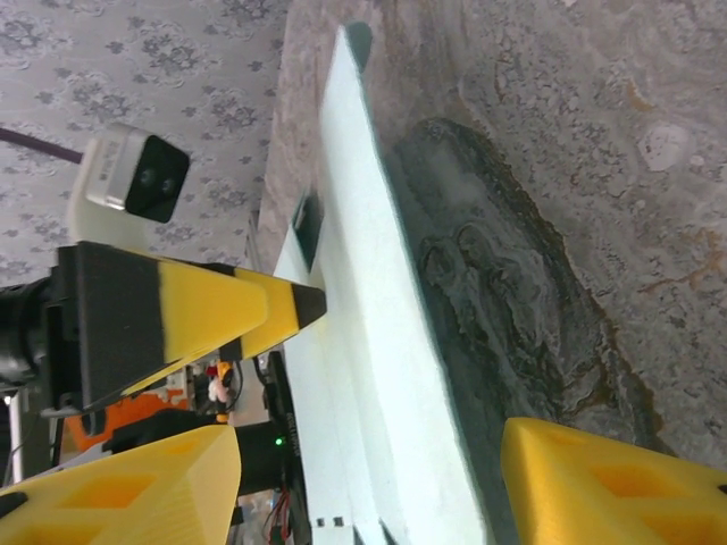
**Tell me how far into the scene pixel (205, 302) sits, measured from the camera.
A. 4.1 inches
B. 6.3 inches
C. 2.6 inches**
B

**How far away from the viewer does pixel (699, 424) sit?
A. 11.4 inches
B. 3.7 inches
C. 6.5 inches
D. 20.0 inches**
B

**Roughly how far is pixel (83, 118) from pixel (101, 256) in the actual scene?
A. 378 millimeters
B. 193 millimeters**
A

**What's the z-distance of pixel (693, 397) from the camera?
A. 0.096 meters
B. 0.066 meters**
A

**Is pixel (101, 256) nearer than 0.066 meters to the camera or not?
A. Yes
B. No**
B

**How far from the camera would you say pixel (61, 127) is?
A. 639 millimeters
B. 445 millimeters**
B

